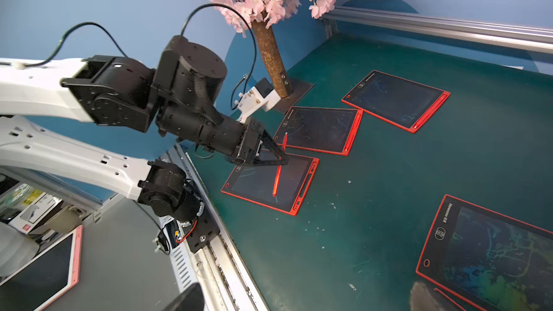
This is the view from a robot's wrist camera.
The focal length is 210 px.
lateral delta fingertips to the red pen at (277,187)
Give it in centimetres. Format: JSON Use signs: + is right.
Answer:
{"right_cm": -6.2}
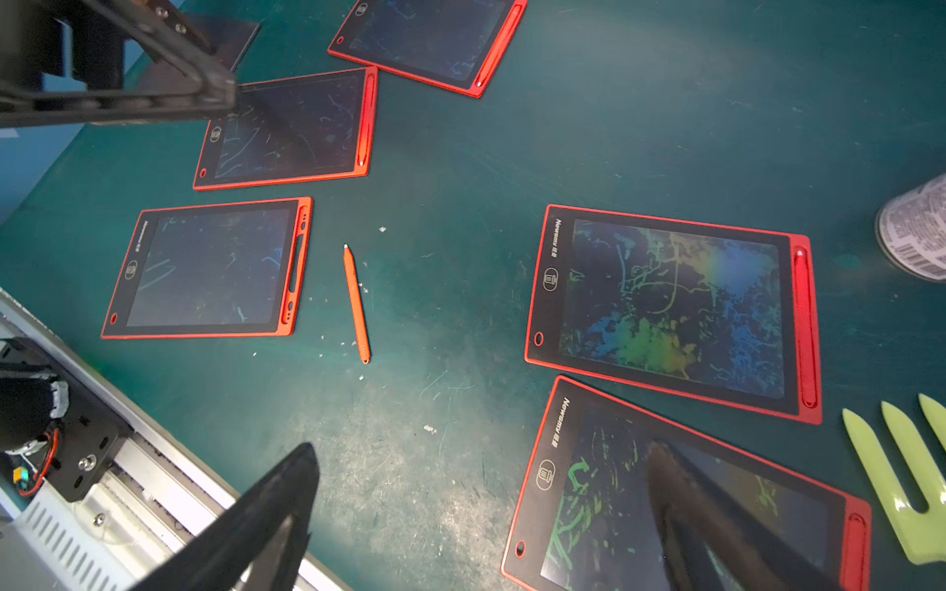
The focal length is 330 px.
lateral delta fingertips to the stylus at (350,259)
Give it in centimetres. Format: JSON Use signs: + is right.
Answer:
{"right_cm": -13.2}
